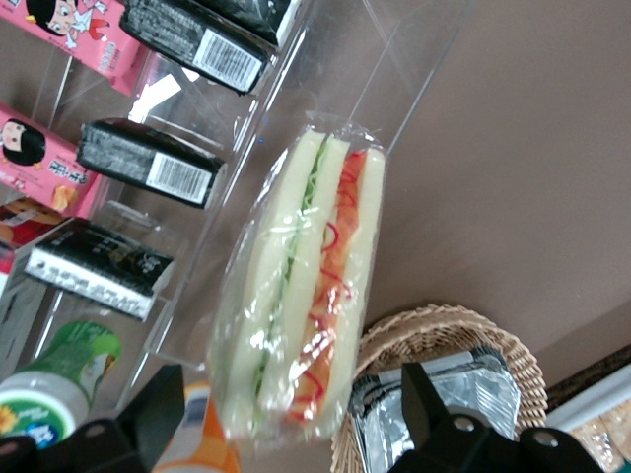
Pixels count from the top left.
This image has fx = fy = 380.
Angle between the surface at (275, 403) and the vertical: 49 deg
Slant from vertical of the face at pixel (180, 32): 90 deg
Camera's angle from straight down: 19 deg
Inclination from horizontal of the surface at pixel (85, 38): 1 deg
